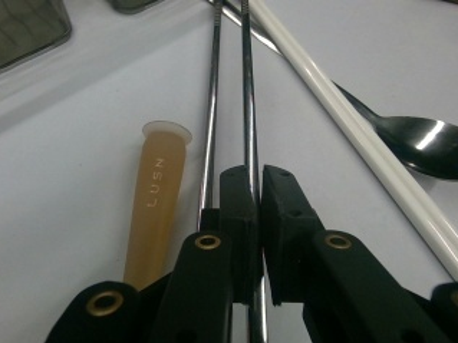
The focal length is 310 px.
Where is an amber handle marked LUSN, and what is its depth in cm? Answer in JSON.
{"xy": [155, 208], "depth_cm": 11.7}
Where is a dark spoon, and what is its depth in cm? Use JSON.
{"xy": [435, 144], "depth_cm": 15.0}
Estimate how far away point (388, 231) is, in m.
0.142
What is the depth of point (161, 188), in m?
0.121
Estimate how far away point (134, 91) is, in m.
0.157
